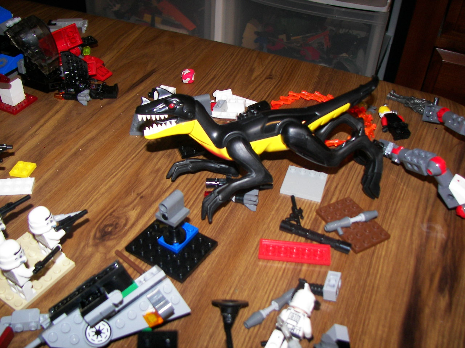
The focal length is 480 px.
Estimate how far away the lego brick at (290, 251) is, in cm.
32.7
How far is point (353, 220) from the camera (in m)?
0.342
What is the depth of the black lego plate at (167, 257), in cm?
32.7
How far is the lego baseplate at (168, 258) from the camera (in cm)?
32.7
